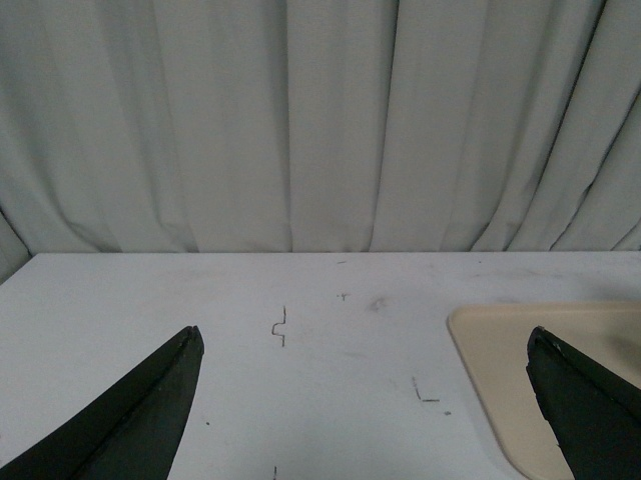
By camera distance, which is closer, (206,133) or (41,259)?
(206,133)

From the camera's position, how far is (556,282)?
561mm

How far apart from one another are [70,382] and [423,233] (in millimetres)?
479

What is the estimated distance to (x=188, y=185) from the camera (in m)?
0.525

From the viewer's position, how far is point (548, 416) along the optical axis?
9.2cm

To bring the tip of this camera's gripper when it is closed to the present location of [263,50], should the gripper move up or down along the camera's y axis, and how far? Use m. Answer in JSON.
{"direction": "up", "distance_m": 0.238}

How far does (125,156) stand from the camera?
49.7 centimetres

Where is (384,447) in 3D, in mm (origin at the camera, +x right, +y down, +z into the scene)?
(55, 175, 344)

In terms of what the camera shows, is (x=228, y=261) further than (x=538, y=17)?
Yes

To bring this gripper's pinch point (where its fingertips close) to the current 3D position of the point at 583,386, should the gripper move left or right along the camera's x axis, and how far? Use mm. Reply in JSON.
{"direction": "right", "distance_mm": 45}

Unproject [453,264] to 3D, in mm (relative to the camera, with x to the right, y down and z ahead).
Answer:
(200, 28, 601)

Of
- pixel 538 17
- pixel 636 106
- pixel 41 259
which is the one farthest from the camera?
pixel 41 259

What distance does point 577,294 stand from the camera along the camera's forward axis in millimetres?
538

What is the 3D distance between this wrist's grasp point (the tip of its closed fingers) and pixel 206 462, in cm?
29.7

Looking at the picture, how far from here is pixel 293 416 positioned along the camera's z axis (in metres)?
0.370

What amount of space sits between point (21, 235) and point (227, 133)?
367 mm

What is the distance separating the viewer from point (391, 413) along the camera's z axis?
374mm

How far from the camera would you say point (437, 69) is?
0.451 m

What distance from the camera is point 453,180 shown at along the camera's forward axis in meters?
0.538

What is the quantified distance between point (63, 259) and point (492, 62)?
0.657 m

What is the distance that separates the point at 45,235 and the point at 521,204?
2.300ft

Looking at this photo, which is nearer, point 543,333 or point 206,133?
point 543,333

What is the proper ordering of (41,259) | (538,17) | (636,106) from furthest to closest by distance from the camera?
(41,259) > (636,106) > (538,17)

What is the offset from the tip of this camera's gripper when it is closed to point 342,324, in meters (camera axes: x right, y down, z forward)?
(0.017, 0.073, 0.380)

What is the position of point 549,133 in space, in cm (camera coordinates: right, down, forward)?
(29.5, -14.5, 51.0)

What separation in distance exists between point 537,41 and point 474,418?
1.366ft

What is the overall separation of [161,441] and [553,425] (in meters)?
0.086
